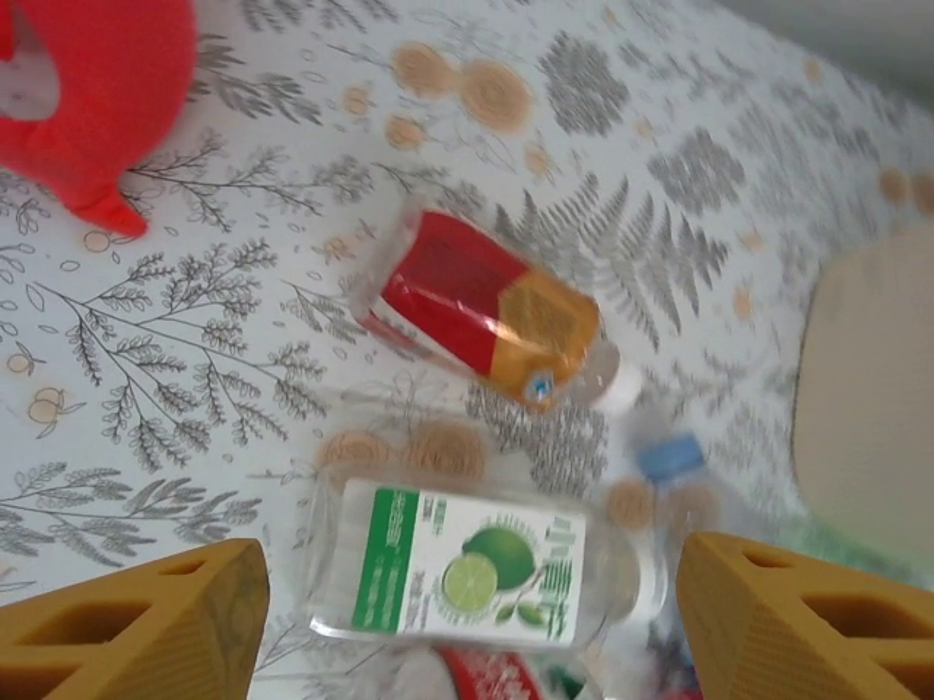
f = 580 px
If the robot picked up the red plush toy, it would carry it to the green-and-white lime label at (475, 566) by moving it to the right in the frame.
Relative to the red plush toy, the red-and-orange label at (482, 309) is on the right in the image.
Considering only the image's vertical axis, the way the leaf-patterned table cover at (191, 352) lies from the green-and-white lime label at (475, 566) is up.
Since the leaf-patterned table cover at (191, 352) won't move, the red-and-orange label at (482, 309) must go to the left in the image to meet it.
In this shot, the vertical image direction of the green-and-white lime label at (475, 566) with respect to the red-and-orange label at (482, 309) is down.
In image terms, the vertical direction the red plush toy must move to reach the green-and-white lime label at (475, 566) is down.
